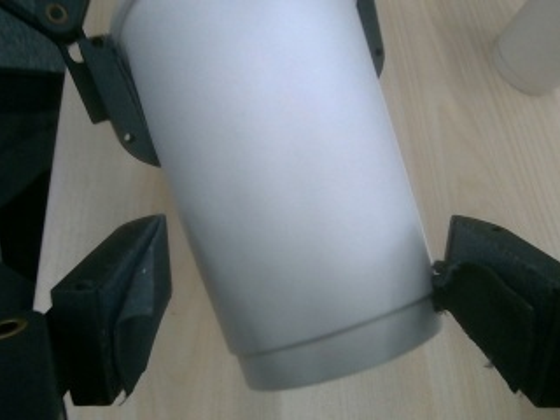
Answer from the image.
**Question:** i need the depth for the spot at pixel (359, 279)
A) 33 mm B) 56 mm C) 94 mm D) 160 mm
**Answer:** C

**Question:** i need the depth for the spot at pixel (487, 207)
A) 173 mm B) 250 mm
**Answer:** B

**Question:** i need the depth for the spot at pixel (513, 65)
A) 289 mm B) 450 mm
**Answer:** A

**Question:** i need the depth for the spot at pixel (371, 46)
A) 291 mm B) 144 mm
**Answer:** B

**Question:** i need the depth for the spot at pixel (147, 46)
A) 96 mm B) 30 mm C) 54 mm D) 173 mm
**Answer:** A

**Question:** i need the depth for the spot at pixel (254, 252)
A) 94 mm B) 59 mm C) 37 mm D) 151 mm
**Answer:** A

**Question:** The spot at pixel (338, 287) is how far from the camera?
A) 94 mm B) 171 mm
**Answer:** A

